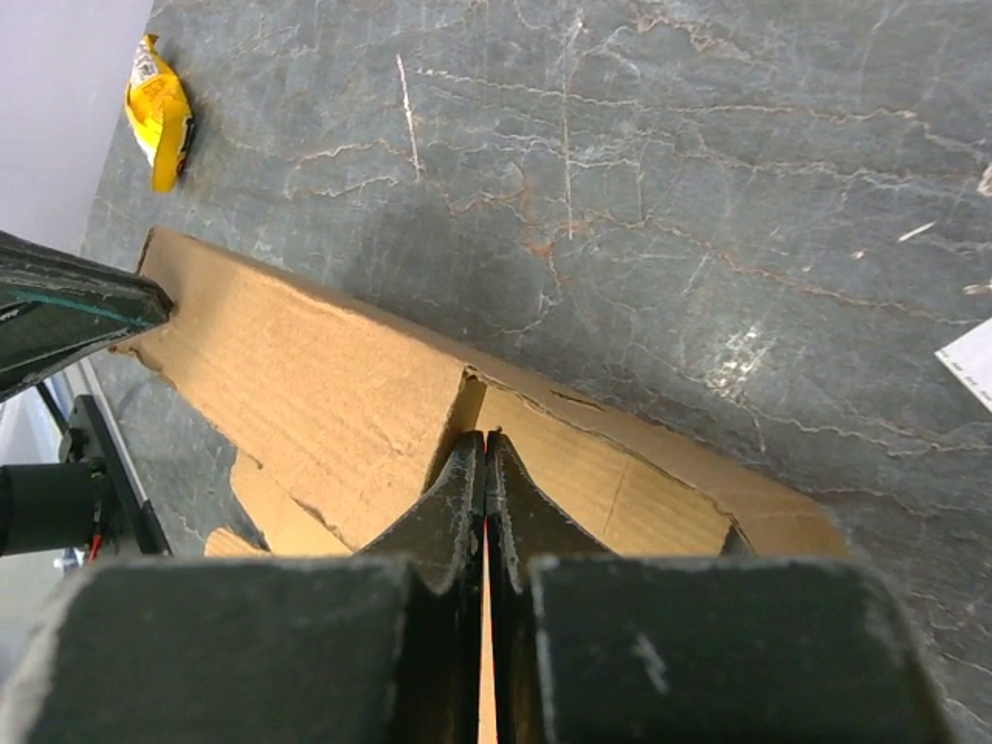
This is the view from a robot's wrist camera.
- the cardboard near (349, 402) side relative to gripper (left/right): left
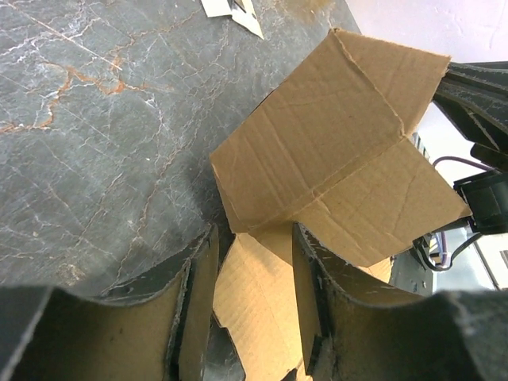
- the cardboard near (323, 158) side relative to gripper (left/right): right
